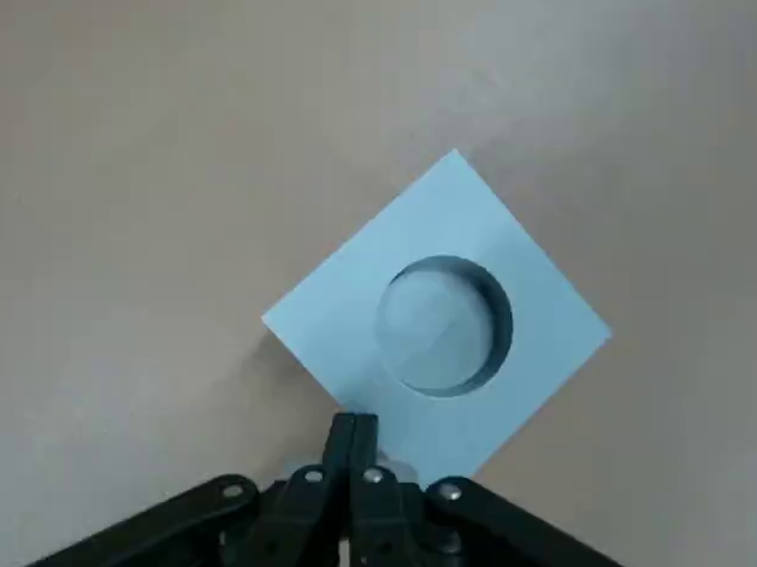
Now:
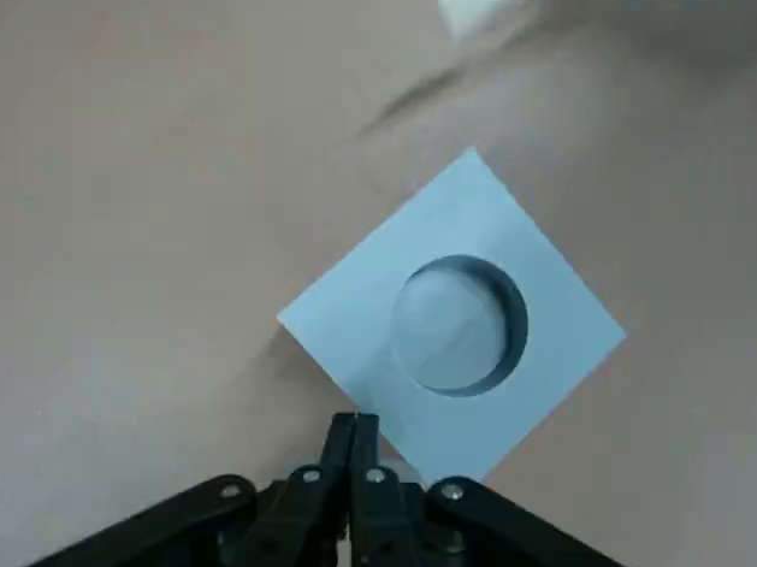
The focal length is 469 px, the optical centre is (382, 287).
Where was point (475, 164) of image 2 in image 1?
[459, 164]
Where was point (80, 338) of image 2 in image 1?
[65, 343]
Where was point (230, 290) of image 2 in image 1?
[217, 293]
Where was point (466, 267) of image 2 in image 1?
[450, 268]
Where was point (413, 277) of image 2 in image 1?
[397, 278]
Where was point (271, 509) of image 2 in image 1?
on the gripper
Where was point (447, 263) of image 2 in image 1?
[430, 263]
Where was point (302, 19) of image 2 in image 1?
[287, 22]
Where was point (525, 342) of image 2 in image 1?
[510, 342]
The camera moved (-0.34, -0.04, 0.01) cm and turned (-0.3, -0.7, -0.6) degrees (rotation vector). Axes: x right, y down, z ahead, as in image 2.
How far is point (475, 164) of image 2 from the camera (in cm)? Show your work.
Match in image 1: (459, 164)
Lens distortion: small
Corrected for the turn = (459, 164) rotated by (0.3, 0.7, 0.6) degrees = (466, 162)
Shift in x = 466 - 475 = -9 px, too small to triangulate
Depth: about 16.6 cm
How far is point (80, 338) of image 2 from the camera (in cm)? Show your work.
Match in image 1: (65, 343)
Lens distortion: small
Corrected for the turn = (65, 343) rotated by (0.3, 0.7, 0.6) degrees = (73, 337)
Shift in x = 73 - 80 = -7 px, too small to triangulate
Depth: about 22.5 cm
